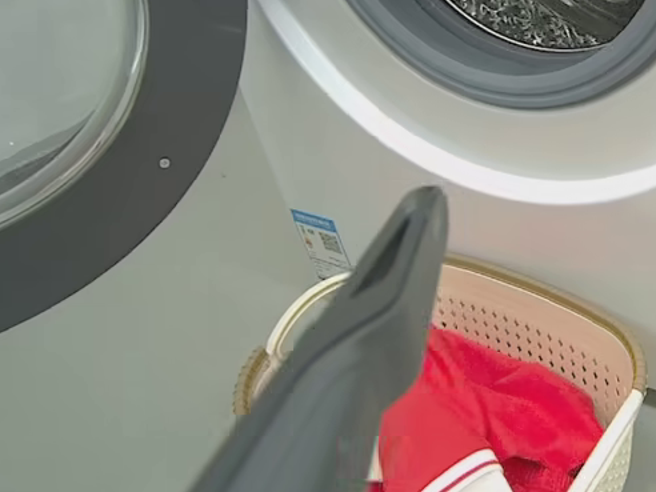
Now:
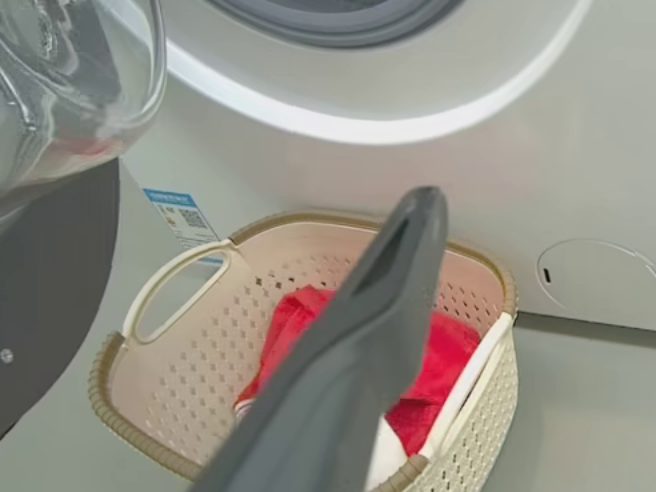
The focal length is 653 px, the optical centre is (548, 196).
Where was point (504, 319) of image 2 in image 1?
[636, 396]
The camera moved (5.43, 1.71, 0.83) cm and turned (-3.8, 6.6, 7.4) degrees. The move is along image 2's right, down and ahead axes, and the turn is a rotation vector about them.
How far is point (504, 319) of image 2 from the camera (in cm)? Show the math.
Same point in image 1: (636, 396)
Lens distortion: small
Corrected for the turn = (636, 396) rotated by (3.8, -6.6, -7.4) degrees = (581, 340)
Disparity in x = 581 - 504 = 77 px
Pixels from centre = 581 - 548 = 33 px
Depth = (focal length · move right - pixels from centre · move ahead) / disparity = (653 · 5.43 - 33 · 0.83) / 77 = (3545.79 - 27.39) / 77 = 3518.4 / 77 = 45.7 cm
